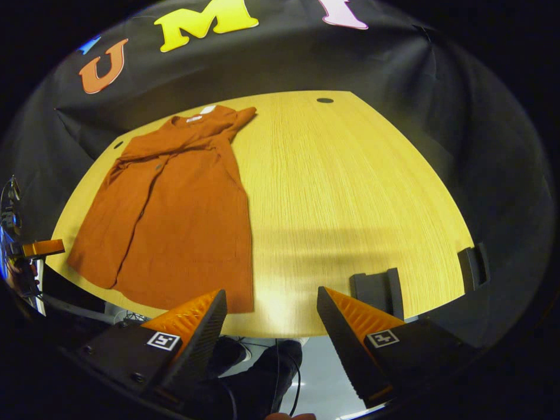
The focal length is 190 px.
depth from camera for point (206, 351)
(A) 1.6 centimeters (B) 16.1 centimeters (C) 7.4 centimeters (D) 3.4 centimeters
C
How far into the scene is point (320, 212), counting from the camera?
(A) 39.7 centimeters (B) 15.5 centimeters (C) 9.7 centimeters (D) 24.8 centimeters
D
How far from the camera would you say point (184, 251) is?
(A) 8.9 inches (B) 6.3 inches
A
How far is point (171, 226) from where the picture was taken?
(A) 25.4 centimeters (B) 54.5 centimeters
A
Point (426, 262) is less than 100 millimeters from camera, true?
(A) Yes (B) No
B
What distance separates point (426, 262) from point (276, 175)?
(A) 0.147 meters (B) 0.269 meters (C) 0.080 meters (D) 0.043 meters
B
